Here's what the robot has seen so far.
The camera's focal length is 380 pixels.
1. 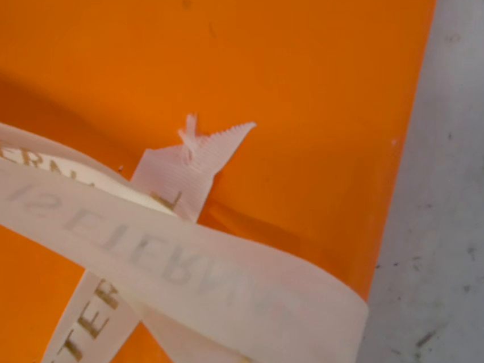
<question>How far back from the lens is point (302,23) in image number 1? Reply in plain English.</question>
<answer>The distance between the lens and point (302,23) in image number 1 is 0.105 m.</answer>
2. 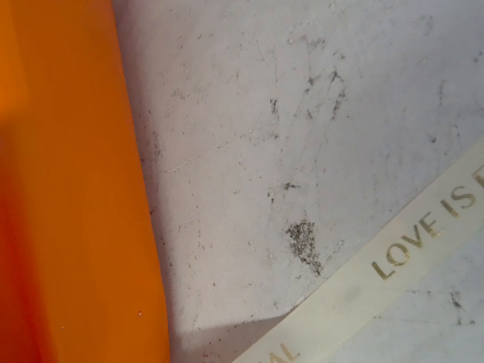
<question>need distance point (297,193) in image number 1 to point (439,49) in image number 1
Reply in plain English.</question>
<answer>The Euclidean distance from point (297,193) in image number 1 to point (439,49) in image number 1 measures 0.068 m.</answer>
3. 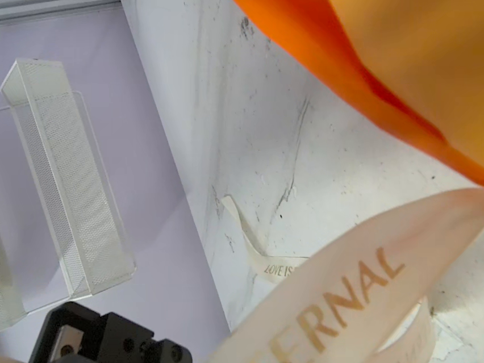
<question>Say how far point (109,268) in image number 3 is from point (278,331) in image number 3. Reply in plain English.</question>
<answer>Measured point to point, point (109,268) in image number 3 and point (278,331) in image number 3 are 0.493 m apart.</answer>
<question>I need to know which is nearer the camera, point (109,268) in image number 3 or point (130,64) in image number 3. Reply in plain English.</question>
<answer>In the depth comparison of point (109,268) in image number 3 and point (130,64) in image number 3, the closer one is point (109,268) in image number 3.</answer>
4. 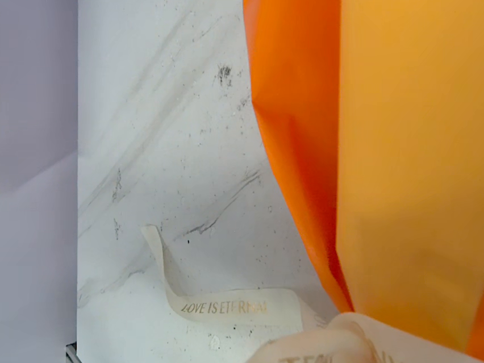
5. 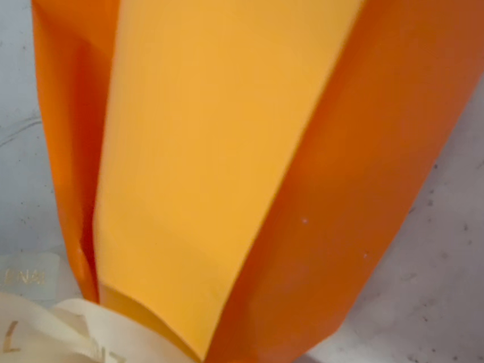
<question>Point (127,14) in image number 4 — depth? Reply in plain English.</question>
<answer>The depth of point (127,14) in image number 4 is 0.486 m.</answer>
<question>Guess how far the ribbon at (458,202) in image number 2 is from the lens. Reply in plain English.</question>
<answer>The depth of the ribbon at (458,202) in image number 2 is 0.165 m.</answer>
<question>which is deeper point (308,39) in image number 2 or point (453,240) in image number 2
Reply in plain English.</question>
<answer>Seen from the camera, of point (308,39) in image number 2 and point (453,240) in image number 2 the further one is point (308,39) in image number 2.</answer>
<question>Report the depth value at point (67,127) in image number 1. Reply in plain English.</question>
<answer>Point (67,127) in image number 1 sits 0.115 m from the camera.</answer>
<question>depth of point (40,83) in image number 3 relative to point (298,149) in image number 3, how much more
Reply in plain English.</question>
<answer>The depth gap between point (298,149) in image number 3 and the farther point (40,83) in image number 3 is 0.258 m.</answer>
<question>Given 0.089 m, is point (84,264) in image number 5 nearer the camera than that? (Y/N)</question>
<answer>N.</answer>
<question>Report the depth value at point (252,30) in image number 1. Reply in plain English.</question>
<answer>Point (252,30) in image number 1 lies at roughly 0.107 m from the camera.</answer>
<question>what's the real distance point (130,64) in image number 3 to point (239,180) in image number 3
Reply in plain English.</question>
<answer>Point (239,180) in image number 3 lies at a distance from point (130,64) in image number 3 of about 0.436 m.</answer>
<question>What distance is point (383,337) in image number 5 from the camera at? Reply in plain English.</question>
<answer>Point (383,337) in image number 5 is at a depth of 0.145 m.</answer>
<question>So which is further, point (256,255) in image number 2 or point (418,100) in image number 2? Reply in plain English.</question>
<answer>Of the pair point (256,255) in image number 2 and point (418,100) in image number 2, the one farther out is point (256,255) in image number 2.</answer>
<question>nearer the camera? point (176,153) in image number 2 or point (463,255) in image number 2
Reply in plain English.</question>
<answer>When point (176,153) in image number 2 and point (463,255) in image number 2 are compared by distance to the camera, the closer is point (463,255) in image number 2.</answer>
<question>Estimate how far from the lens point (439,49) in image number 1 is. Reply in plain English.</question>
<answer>The picture puts point (439,49) in image number 1 at a depth of 0.125 m.</answer>
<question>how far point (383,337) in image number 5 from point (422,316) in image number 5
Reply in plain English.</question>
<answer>The 3D distance between point (383,337) in image number 5 and point (422,316) in image number 5 comes to 0.016 m.</answer>
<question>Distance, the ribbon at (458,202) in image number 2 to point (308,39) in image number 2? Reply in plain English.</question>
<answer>The vector from the ribbon at (458,202) in image number 2 to point (308,39) in image number 2 has a length of 0.106 m.</answer>
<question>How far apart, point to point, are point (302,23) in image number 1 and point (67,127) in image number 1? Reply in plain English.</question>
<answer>The direct distance between point (302,23) in image number 1 and point (67,127) in image number 1 works out to 0.073 m.</answer>
